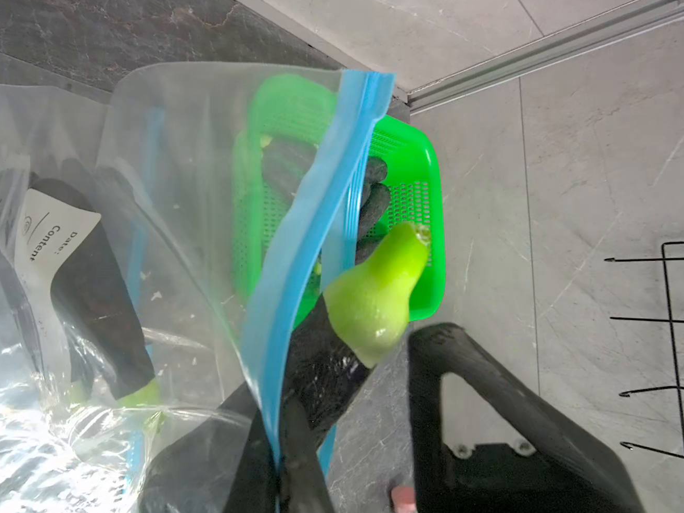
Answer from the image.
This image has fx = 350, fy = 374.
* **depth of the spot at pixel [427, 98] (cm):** 76.6
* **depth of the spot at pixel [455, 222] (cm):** 75.5
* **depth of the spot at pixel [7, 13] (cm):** 23.5
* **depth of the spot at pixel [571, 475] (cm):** 13.0
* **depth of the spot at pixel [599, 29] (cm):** 59.6
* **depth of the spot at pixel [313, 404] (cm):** 10.2
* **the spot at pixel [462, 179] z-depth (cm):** 74.9
